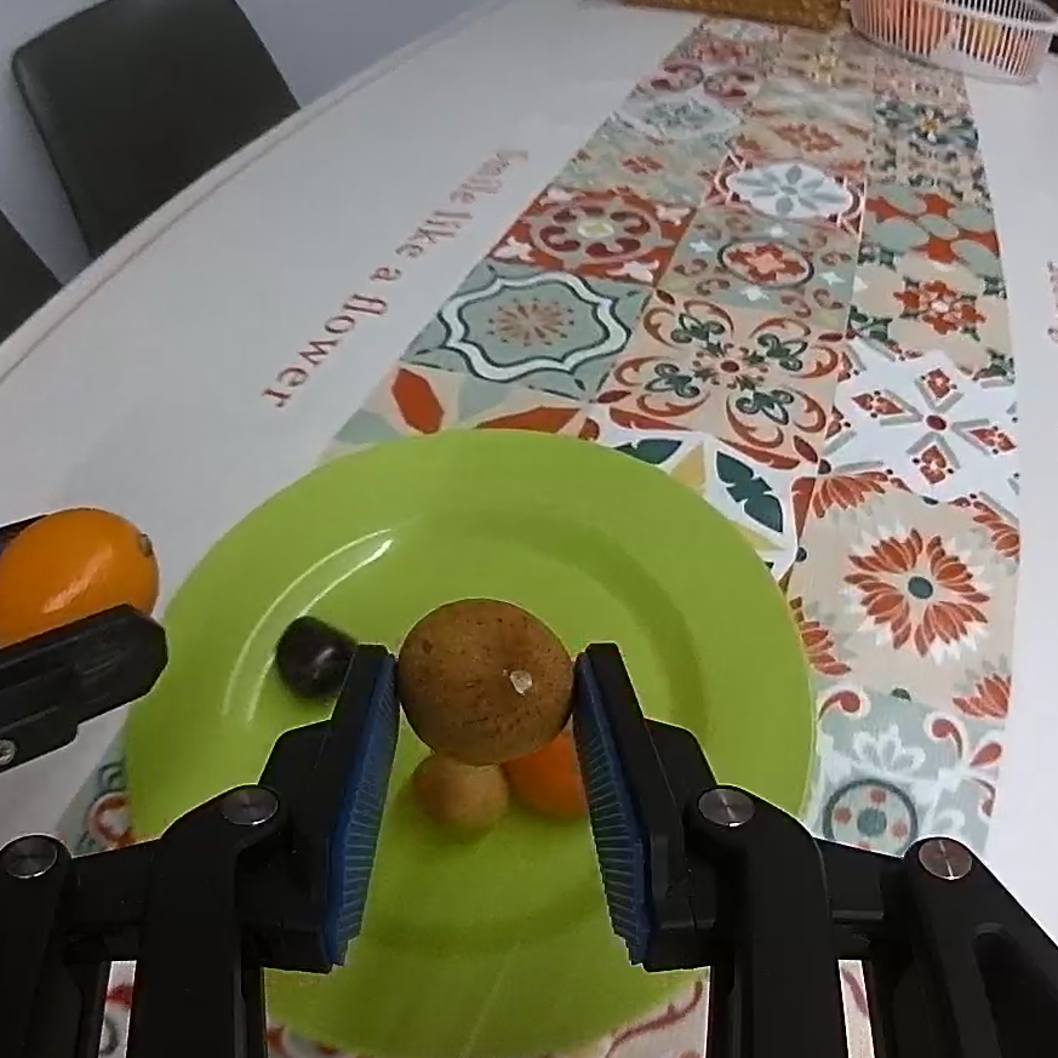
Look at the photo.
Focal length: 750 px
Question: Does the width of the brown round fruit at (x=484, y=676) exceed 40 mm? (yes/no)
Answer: no

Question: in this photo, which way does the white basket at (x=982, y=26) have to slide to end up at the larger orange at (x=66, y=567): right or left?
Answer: left

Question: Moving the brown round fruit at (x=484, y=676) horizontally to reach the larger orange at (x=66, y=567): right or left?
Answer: left

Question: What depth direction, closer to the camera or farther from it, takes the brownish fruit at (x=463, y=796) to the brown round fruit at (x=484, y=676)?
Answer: closer

